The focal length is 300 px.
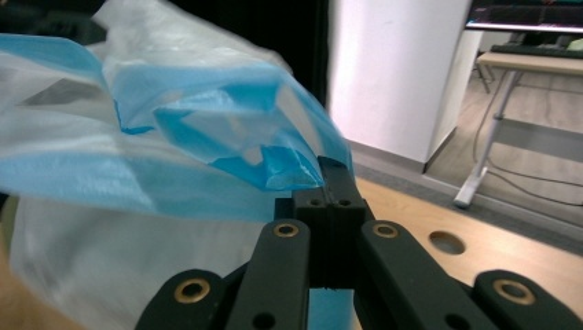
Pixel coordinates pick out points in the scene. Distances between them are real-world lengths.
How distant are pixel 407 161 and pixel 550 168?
948 mm

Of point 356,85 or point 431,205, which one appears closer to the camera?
point 431,205

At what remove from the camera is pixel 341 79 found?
1.858 meters

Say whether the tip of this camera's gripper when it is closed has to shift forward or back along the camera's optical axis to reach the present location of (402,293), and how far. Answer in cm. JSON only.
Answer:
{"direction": "back", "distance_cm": 6.0}

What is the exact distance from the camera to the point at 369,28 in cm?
165.0

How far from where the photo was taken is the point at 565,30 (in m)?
1.324

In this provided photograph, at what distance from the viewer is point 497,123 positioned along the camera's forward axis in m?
1.568

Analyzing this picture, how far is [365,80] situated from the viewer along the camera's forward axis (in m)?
1.780

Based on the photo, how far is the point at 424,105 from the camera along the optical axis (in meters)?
1.657

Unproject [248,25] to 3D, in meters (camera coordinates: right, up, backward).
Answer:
(-0.208, 0.697, -1.477)

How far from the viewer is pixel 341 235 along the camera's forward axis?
83 millimetres

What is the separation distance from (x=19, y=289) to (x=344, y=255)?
44.5 centimetres

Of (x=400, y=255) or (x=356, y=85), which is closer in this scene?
(x=400, y=255)

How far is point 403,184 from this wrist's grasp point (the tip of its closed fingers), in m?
1.731

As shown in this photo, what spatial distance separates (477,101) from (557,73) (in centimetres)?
219.4

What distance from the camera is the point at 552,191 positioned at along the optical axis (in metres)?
1.657

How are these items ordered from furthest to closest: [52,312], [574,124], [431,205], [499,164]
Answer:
[574,124] > [499,164] > [431,205] > [52,312]

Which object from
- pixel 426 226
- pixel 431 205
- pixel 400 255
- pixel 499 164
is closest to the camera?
pixel 400 255

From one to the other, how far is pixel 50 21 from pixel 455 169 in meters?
2.037

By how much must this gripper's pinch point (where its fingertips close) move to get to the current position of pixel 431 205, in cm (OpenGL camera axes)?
(23.2, -6.0, -39.7)

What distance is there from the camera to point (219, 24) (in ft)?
4.677

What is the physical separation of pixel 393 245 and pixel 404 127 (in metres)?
1.836

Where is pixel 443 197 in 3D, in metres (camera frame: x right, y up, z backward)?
(0.830, -0.171, -1.610)

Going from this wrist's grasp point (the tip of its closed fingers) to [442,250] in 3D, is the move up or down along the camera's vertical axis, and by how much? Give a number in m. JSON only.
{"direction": "down", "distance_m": 0.112}

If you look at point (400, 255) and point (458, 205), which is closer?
point (400, 255)

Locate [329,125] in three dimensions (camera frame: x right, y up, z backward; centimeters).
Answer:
(1.8, 1.8, -13.6)

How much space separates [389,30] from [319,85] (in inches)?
18.54
